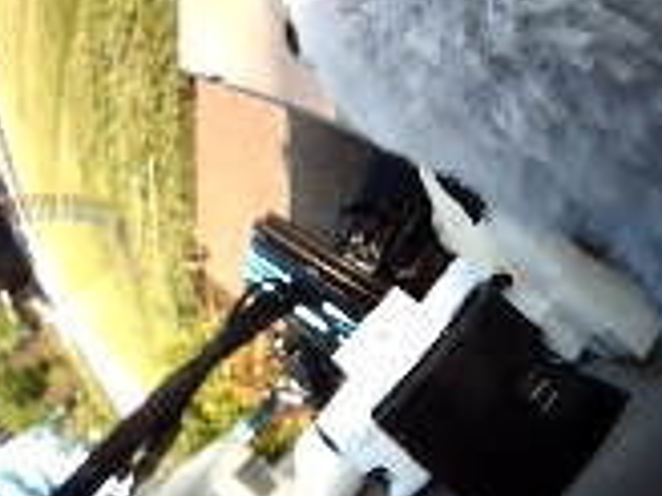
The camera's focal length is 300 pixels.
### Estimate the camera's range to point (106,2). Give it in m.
1.292 meters

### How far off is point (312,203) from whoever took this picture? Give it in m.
1.343 meters

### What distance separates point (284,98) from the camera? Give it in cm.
55.7 centimeters

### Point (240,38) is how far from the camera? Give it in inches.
20.6 inches

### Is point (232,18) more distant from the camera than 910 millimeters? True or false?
false

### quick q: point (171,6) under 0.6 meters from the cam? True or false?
false

